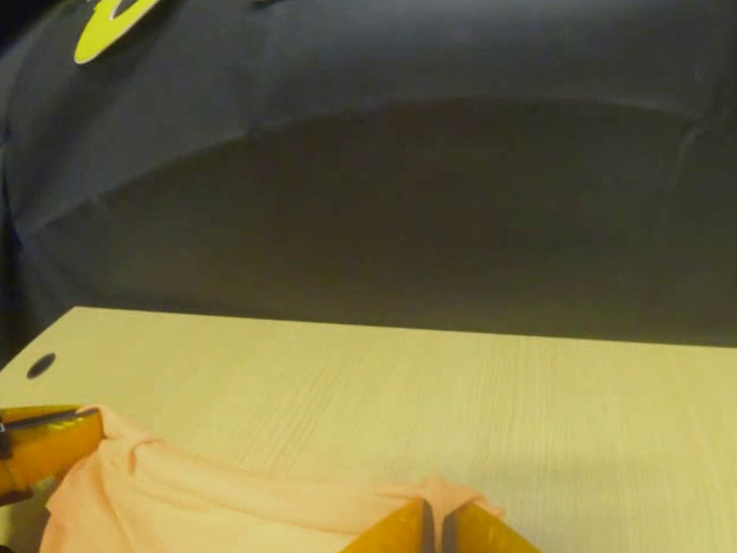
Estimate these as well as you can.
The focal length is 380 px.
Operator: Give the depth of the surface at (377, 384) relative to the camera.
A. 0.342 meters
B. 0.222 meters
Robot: B
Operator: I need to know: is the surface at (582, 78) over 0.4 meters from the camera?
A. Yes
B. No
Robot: B
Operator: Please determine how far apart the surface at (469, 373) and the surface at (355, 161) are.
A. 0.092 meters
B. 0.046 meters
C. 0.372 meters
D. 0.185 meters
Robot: D
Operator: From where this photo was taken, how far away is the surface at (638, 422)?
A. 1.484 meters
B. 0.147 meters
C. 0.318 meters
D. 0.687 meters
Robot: B
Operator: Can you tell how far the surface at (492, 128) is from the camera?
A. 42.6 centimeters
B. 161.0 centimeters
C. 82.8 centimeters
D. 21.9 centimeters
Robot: D
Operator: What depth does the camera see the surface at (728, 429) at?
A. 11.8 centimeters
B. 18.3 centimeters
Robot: A
